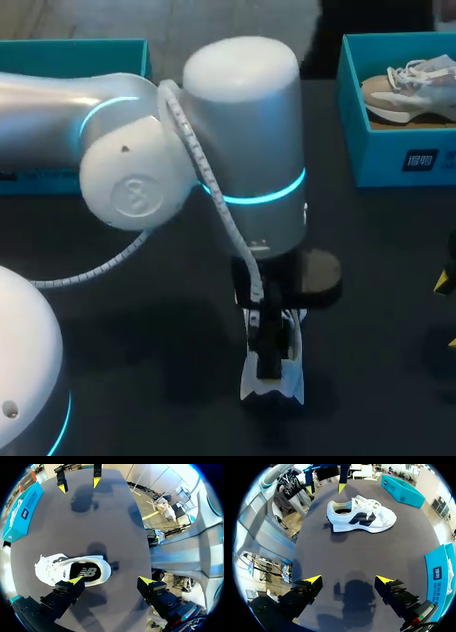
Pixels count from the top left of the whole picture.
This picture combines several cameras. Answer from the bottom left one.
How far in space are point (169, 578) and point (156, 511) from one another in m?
1.694

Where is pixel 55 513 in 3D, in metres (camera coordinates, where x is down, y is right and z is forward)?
(-0.174, -0.271, 0.246)

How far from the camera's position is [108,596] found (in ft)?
0.819

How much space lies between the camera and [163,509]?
4.374 ft

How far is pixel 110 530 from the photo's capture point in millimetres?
288

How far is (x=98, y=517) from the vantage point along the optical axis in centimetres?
28.6

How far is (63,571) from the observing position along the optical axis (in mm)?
157

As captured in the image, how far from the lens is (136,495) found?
4.544ft

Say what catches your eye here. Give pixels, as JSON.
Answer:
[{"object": "white shoe", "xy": [72, 569]}]

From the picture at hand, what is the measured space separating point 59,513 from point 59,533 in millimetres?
106

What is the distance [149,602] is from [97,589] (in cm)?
22.7

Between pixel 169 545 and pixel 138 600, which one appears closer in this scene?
pixel 138 600

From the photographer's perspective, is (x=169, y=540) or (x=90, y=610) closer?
(x=90, y=610)

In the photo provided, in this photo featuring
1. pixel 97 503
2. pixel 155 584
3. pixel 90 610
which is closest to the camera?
pixel 155 584

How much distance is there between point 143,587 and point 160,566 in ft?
2.141

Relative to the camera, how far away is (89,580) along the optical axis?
186 mm

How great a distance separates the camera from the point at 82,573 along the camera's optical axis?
0.204 meters

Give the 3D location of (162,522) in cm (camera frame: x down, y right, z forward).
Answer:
(-67.3, 126.0, 143.2)
